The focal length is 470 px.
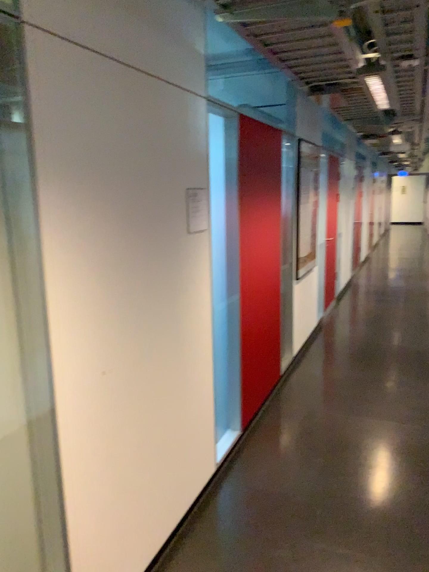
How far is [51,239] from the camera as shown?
4.67ft

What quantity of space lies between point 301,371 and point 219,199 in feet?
7.85

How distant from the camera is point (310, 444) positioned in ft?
10.4

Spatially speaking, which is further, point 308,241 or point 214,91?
point 308,241

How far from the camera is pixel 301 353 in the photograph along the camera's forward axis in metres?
4.89

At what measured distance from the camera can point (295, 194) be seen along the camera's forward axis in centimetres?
417

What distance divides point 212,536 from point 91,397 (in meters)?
1.18

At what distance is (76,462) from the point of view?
61.9 inches

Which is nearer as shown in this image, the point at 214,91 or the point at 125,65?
the point at 125,65

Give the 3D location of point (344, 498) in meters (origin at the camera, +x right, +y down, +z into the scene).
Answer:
(0.72, 1.20, 2.60)

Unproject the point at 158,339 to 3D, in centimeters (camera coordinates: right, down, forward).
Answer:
(-24, 26, 205)

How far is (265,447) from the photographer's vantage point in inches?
124

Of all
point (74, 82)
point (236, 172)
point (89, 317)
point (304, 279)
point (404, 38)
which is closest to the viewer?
point (74, 82)

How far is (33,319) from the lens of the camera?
1445 millimetres

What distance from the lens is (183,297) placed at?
2260mm

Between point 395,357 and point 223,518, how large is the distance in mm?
2876

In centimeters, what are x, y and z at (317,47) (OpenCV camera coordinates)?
(47, -105, 215)

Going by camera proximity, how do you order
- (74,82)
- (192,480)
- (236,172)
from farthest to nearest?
(236,172) > (192,480) > (74,82)

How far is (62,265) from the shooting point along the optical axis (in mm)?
1473

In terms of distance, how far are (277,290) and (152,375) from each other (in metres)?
1.98

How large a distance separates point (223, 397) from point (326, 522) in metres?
0.85

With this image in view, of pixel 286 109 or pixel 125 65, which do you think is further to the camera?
pixel 286 109

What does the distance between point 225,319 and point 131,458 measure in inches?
44.4
